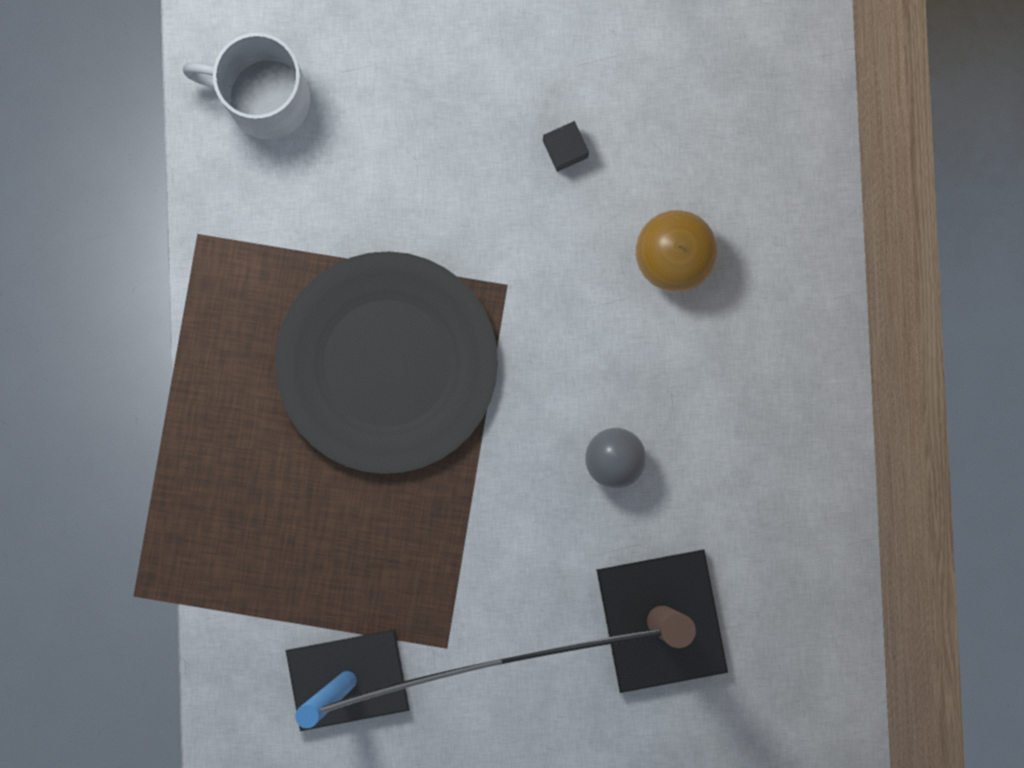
distance camera the plate near (386, 362)
[a] 2.10 meters
[b] 1.33 meters
[c] 3.33 meters
[a]
Now find how far the ball near (615, 458) is from the block near (565, 146).
[a] 0.15 meters
[b] 0.31 meters
[b]
Need to know the nearer one: the block near (565, 146) or the surface at (110, 380).
[a] the surface at (110, 380)
[b] the block near (565, 146)
[b]
From where this photo was taken, how far away is the mug near (257, 85)?
[a] 2.12 meters
[b] 9.11 meters
[c] 4.40 meters
[d] 1.02 meters
[a]
Say the depth of the ball near (615, 458).
[a] 2.04 meters
[b] 6.60 meters
[c] 3.67 meters
[a]
How far away does the surface at (42, 669) sit from the point where this was shot?
[a] 3.01 meters
[b] 4.61 meters
[a]
